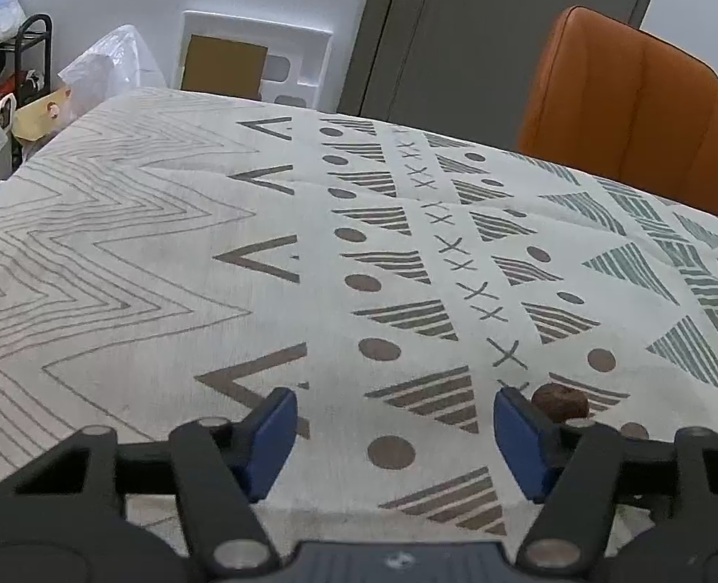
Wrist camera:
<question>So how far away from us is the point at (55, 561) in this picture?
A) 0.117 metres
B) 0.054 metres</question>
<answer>B) 0.054 metres</answer>
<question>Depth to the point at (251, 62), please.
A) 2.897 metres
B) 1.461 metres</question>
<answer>B) 1.461 metres</answer>
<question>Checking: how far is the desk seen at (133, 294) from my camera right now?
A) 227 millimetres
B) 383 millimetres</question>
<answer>A) 227 millimetres</answer>
